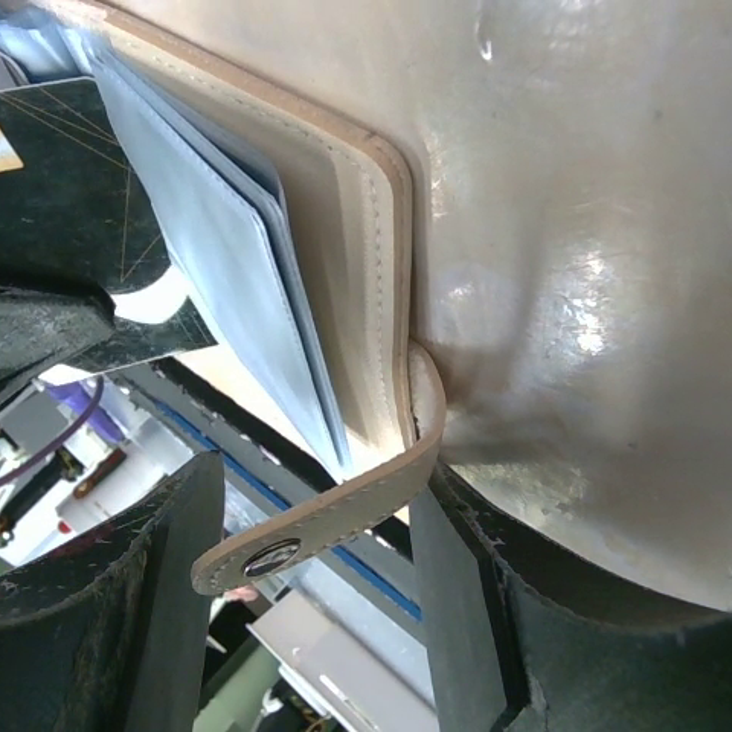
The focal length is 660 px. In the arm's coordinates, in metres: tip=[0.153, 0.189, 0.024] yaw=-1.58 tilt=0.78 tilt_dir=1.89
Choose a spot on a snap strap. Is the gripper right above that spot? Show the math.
Snap strap: at (298, 546)
Spot straight below the gripper: (331, 447)
Gap right in the picture: about 0.017 m (as if seen from straight overhead; perspective puts the point's pixel left of the landing spot)
Gap up in the picture: about 0.036 m (as if seen from straight overhead; perspective puts the point's pixel below the landing spot)
Picture right, in the arm's axes = (cos(yaw), sin(yaw)) = (cos(-1.58), sin(-1.58)) = (-0.009, -1.000)
Picture up, in the arm's axes = (-sin(yaw), cos(yaw)) = (1.000, -0.009)
Move = gap right * picture right + gap up * picture up = 0.017 * (-0.009, -1.000) + 0.036 * (1.000, -0.009) = (0.036, -0.017) m
New position = tip + move = (0.153, 0.189) + (0.036, -0.017) = (0.189, 0.172) m
Length of the move = sqrt(0.036^2 + (-0.017)^2) = 0.040 m
Lined up (within 0.02 m)? 0.040 >= 0.02, so no
